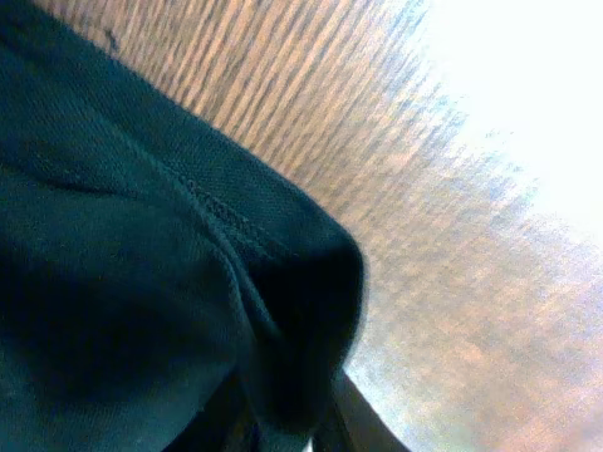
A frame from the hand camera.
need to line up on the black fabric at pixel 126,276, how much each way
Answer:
0.041 metres to the left, 0.015 metres up
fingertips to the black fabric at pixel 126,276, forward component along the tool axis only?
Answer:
Approximately 0.018 metres
